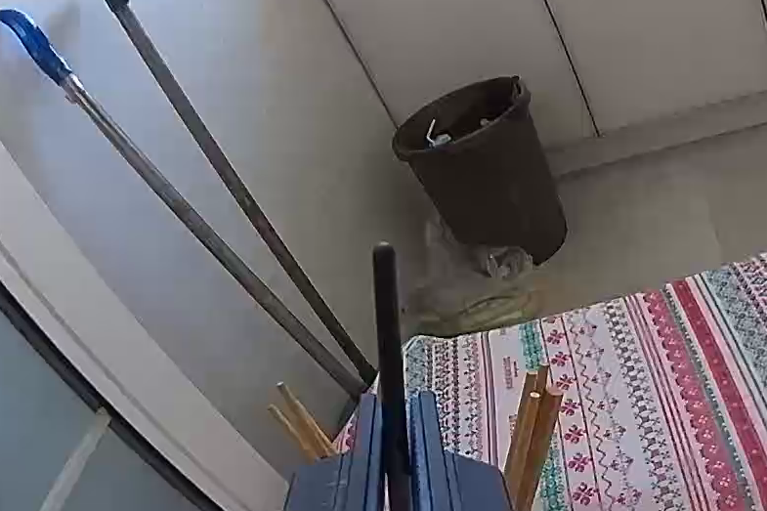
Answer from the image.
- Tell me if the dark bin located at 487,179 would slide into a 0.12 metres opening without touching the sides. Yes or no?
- No.
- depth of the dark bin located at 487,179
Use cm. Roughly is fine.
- About 98 centimetres.
